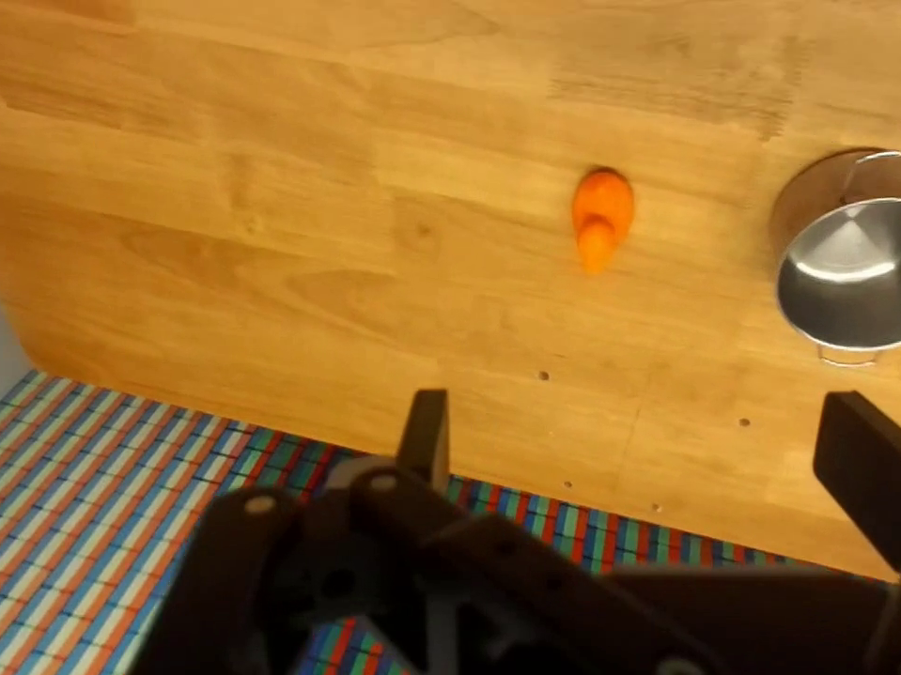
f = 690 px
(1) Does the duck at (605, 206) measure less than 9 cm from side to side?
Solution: Yes.
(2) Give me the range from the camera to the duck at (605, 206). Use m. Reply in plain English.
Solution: The depth of the duck at (605, 206) is 0.420 m.
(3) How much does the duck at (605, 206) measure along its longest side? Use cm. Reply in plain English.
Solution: The longest side of the duck at (605, 206) is approximately 6.3 cm.
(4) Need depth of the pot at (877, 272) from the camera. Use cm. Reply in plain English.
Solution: From where the picture was taken, the pot at (877, 272) is about 42.4 cm away.
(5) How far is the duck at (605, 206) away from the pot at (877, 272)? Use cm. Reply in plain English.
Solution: The direct distance between the duck at (605, 206) and the pot at (877, 272) works out to 17.3 cm.
